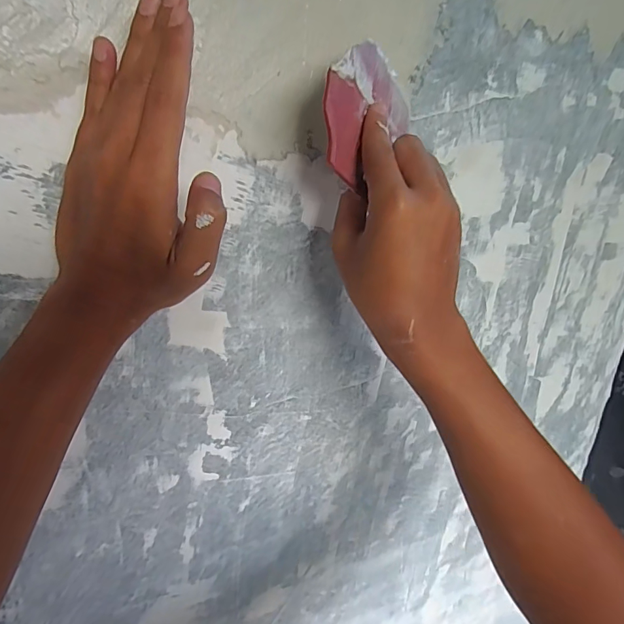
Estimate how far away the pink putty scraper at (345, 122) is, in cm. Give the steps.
Endpoints: (351, 47), (364, 194)
True size ≈ 9.6 cm
Size in pixels = sqrt((364 - 351)^2 + (194 - 47)^2) = 148 px
Focal length ≈ 420 px
Depth = focal length * true size / size in pixels = 420 * 9.6 / 148 = 27.2 cm
